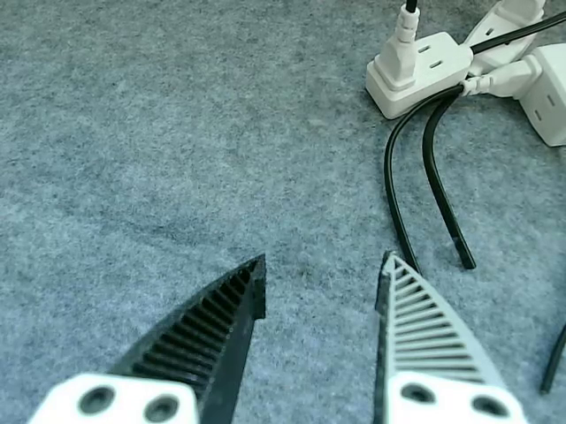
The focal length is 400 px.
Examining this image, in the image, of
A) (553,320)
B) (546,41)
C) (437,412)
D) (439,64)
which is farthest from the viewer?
(546,41)

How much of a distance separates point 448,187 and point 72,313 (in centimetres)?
18.9

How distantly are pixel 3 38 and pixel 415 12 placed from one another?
258 mm

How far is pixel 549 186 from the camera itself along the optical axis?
8.18 inches

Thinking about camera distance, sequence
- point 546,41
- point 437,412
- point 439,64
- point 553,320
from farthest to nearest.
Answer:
point 546,41 → point 439,64 → point 553,320 → point 437,412

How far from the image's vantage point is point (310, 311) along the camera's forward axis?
17.8cm

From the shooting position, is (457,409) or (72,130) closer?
(457,409)

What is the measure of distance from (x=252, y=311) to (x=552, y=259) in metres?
0.154

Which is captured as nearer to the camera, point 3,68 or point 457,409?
point 457,409

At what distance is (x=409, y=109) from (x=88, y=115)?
18.3 centimetres

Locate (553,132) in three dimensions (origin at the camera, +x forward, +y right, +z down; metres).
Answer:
(0.208, 0.140, -0.042)

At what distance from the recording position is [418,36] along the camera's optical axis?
0.828ft

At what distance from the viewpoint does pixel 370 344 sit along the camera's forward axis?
0.171 m

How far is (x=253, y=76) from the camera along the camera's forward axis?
0.248 metres

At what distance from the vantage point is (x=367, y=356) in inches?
6.64

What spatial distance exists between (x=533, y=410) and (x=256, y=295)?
0.419 ft

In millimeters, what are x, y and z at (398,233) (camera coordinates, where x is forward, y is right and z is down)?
(194, 55, 10)

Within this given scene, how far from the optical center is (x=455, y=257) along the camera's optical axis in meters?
0.189

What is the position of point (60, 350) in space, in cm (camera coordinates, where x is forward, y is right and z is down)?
(17.0, -9.5, 5.8)

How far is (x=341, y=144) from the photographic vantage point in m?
0.223

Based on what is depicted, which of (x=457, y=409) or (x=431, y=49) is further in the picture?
(x=431, y=49)

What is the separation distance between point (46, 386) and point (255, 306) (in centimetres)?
10.7

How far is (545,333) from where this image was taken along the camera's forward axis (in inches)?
6.84
